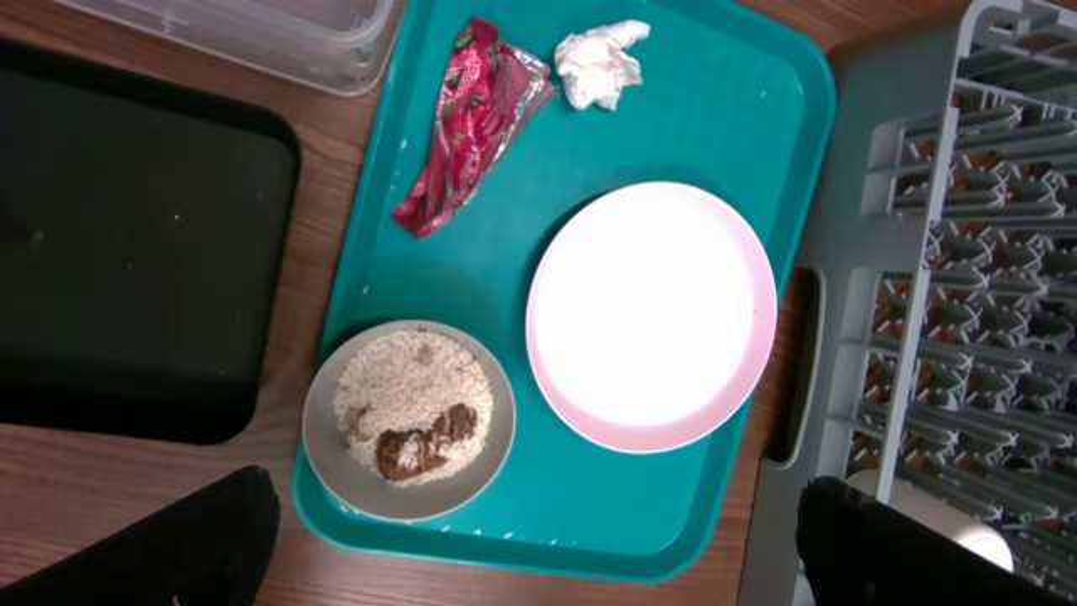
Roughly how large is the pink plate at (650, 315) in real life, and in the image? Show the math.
True size: about 18.9 cm
Edges: (652, 182), (652, 451)
Size in the image = 451 - 182 = 269 px
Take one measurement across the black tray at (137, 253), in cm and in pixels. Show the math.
True size: about 20.2 cm
Edges: (113, 433), (152, 80)
Size in the image = sqrt((152 - 113)^2 + (433 - 80)^2) = 355 px
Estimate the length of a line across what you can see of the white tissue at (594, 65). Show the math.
True size: about 5.2 cm
Edges: (556, 65), (640, 65)
Size in the image = 640 - 556 = 84 px
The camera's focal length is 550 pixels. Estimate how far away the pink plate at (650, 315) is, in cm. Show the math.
Depth = focal length * true size / size in the image = 550 * 18.9 / 269 = 38.6 cm
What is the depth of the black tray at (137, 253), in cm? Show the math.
Depth = focal length * true size / size in the image = 550 * 20.2 / 355 = 31.3 cm
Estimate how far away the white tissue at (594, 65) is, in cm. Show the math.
Depth = focal length * true size / size in the image = 550 * 5.2 / 84 = 34.0 cm
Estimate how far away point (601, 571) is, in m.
0.396
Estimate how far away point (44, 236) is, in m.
0.299
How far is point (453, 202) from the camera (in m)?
0.331
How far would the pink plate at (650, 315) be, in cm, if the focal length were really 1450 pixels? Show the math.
Depth = focal length * true size / size in the image = 1450 * 18.9 / 269 = 101.9 cm
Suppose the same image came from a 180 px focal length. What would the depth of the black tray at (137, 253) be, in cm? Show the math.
Depth = focal length * true size / size in the image = 180 * 20.2 / 355 = 10.2 cm
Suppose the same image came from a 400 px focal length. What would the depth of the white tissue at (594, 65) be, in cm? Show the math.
Depth = focal length * true size / size in the image = 400 * 5.2 / 84 = 24.8 cm
